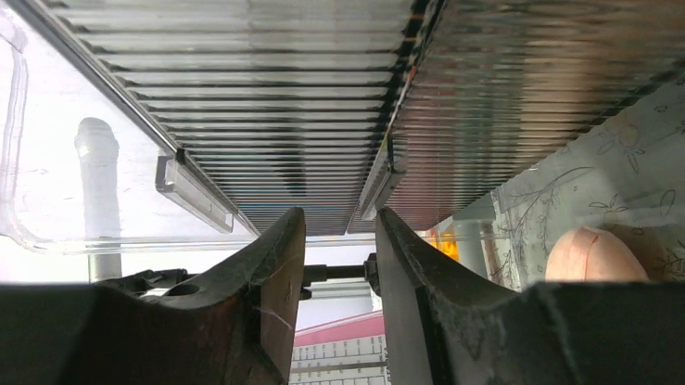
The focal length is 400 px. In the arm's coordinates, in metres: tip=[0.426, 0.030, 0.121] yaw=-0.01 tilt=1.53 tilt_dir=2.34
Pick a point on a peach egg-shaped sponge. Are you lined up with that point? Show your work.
Peach egg-shaped sponge: pixel (590, 257)
Spot straight below the gripper: (636, 210)
Offset right in the image ≈ 0.002 m
Offset up in the image ≈ -0.017 m
Image right, in the arm's axes = (cos(yaw), sin(yaw)) = (cos(-0.01), sin(-0.01)) = (1.000, -0.010)
Image up, in the arm's axes = (-sin(yaw), cos(yaw)) = (0.010, 1.000)
Move = offset right · image right + offset up · image up = 0.002 · (1.000, -0.010) + (-0.017) · (0.010, 1.000) = (0.002, -0.017) m
Target = tip + move = (0.426, 0.030) + (0.002, -0.017) = (0.428, 0.013) m
Length of the move = √(0.002² + (-0.017)²) = 0.017 m
Lined up (within 0.02 m)? 0.017 < 0.02, so yes
